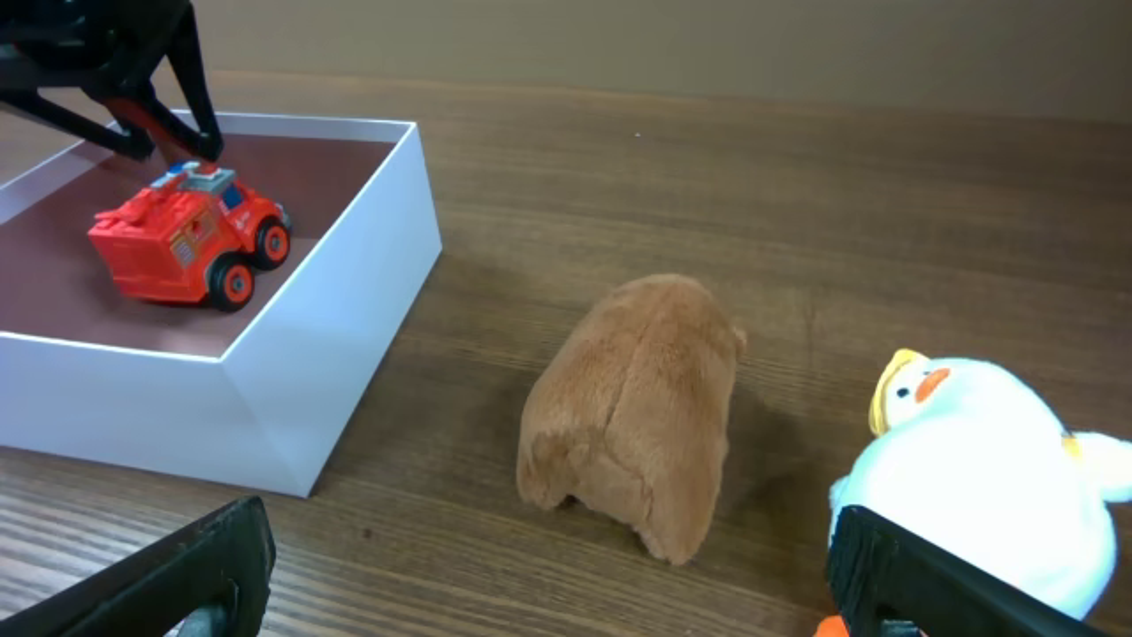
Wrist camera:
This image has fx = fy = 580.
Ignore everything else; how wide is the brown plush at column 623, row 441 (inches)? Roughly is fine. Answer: 3 in
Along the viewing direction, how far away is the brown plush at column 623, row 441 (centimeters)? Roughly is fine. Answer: 20 cm
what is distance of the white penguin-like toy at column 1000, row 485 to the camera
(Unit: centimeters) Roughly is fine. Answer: 17 cm
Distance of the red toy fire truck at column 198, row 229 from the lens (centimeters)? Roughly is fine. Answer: 32 cm
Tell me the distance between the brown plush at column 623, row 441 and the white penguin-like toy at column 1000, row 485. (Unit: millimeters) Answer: 113 mm
